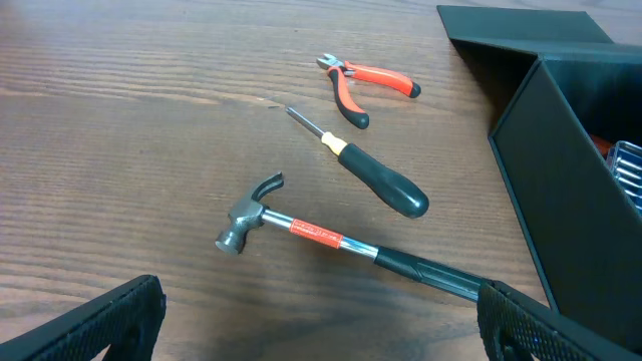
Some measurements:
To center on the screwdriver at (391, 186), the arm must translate right.
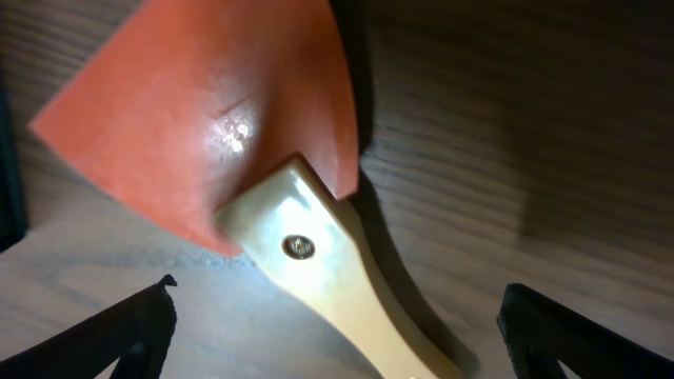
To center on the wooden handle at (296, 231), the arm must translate left.
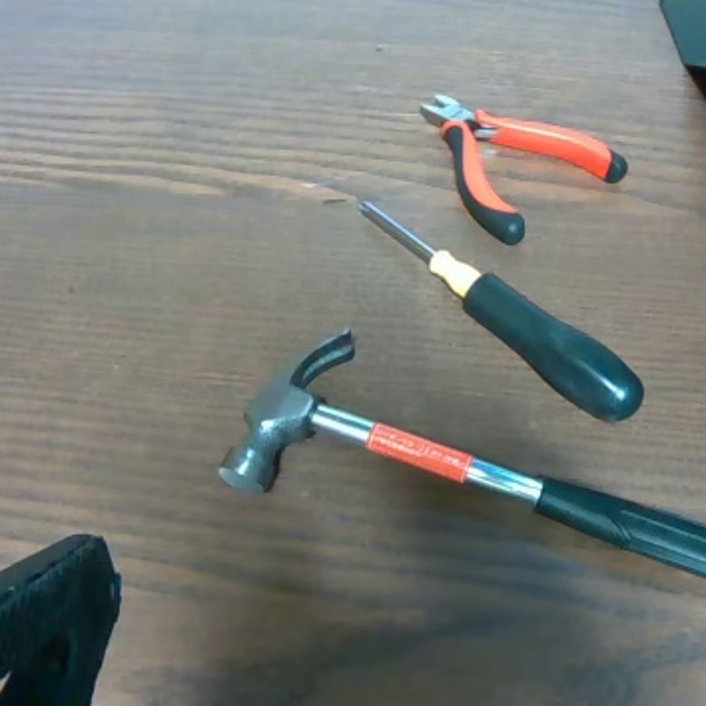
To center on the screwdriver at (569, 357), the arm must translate right.
